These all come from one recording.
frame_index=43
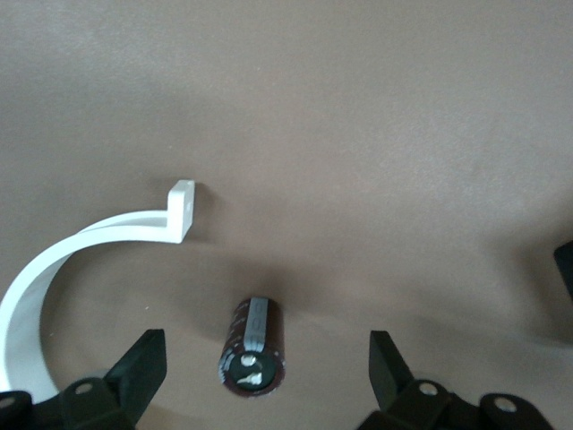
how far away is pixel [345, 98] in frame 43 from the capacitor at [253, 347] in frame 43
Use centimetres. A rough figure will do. approx 12 cm
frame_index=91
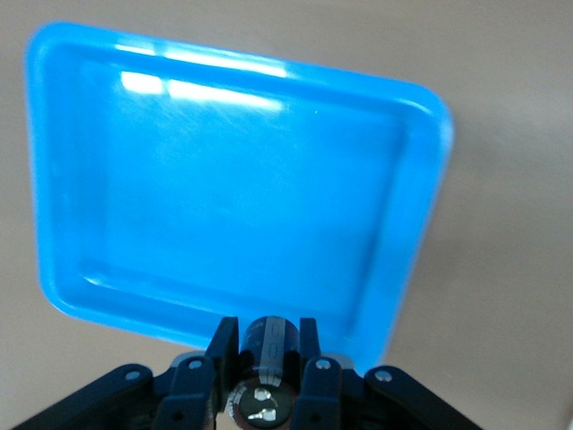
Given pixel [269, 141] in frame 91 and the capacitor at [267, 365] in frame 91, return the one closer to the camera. the capacitor at [267, 365] in frame 91
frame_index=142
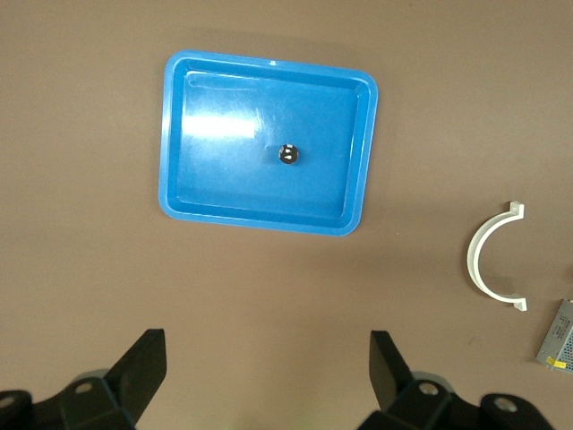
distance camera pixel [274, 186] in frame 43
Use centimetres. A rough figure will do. 18 cm, roughly.
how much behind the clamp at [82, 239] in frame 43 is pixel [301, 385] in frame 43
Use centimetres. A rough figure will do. Something like 4 cm.
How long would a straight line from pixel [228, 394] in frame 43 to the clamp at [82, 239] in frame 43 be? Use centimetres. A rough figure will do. About 12 cm apart.
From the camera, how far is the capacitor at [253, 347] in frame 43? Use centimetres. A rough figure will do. It's 15 cm away.
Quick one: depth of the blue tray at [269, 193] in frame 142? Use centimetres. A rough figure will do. I'd estimate 59 cm.
